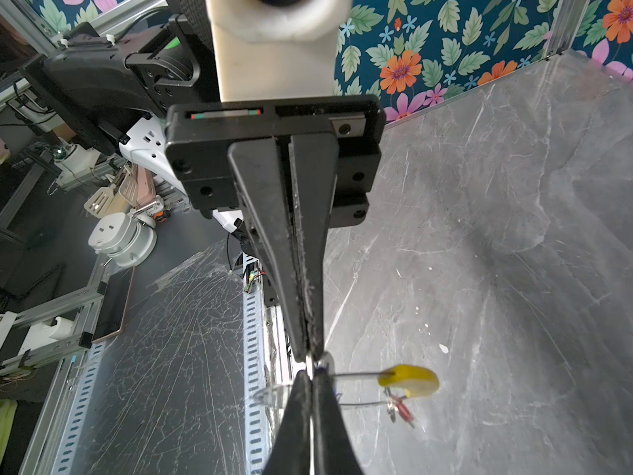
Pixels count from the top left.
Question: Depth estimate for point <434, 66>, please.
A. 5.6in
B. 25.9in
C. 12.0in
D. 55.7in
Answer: B

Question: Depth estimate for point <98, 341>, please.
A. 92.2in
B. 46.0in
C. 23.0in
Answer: C

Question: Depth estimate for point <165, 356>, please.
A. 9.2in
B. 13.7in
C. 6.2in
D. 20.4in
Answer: D

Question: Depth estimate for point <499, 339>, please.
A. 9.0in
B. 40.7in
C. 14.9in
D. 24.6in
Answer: C

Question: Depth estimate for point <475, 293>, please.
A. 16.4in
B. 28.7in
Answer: A

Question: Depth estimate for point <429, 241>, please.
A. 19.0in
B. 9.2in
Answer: A

